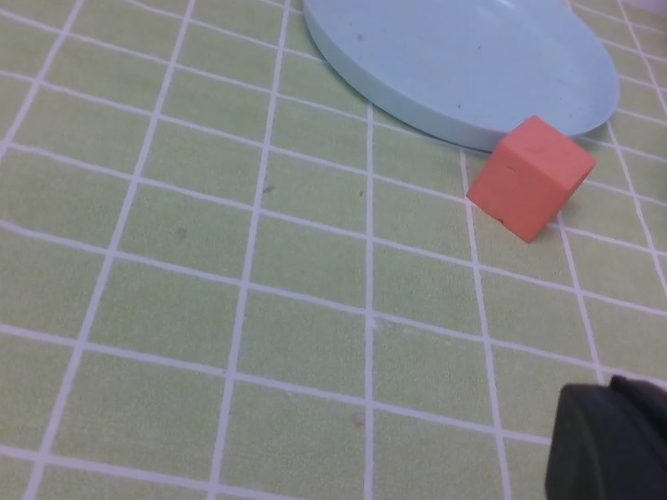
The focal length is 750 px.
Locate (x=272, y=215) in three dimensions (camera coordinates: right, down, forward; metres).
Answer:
(-0.026, -0.014, 0.314)

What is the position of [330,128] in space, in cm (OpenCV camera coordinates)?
(-0.1, -6.0, 37.2)

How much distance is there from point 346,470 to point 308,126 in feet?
0.596

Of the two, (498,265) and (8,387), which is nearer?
(8,387)

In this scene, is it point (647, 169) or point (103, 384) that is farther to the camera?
point (647, 169)

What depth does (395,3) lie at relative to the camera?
0.467 meters

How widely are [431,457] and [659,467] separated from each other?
169 millimetres

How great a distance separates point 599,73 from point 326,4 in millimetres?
170

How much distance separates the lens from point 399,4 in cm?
46.8

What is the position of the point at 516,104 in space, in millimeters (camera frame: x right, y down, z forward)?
(104, -83, 433)

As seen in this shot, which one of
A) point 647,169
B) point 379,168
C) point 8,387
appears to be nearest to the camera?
point 8,387

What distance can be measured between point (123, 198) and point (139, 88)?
0.074 meters

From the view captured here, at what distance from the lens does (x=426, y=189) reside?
362 millimetres

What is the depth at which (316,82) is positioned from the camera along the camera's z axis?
1.298ft

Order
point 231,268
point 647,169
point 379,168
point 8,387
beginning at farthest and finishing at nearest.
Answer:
point 647,169 > point 379,168 > point 231,268 > point 8,387

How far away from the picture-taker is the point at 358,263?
31.2cm

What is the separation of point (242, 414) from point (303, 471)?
2.7 centimetres

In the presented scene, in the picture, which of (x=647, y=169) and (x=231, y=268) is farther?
(x=647, y=169)

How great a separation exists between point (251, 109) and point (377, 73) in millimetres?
82

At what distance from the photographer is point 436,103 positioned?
407 mm

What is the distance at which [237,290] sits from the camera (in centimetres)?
28.0

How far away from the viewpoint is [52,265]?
0.259 m

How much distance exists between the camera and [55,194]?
11.10 inches
